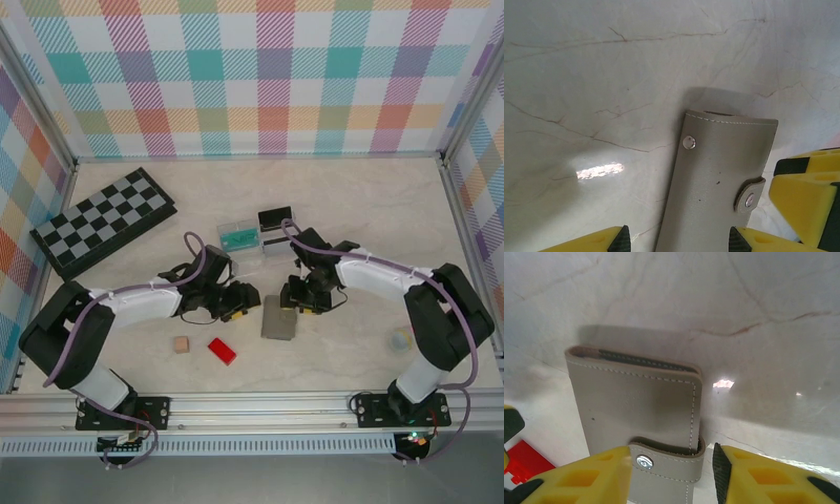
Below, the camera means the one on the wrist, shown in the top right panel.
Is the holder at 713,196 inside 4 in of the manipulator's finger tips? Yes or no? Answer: yes
